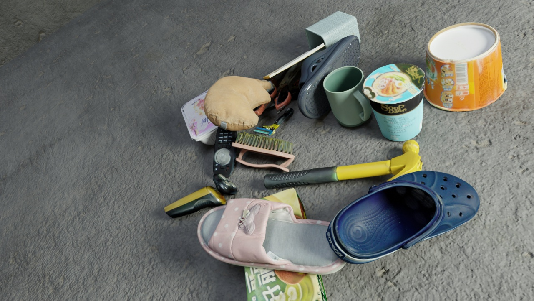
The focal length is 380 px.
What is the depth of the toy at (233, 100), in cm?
90.4
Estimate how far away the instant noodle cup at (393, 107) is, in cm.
72.8
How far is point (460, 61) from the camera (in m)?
0.68
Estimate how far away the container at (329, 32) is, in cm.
100.0
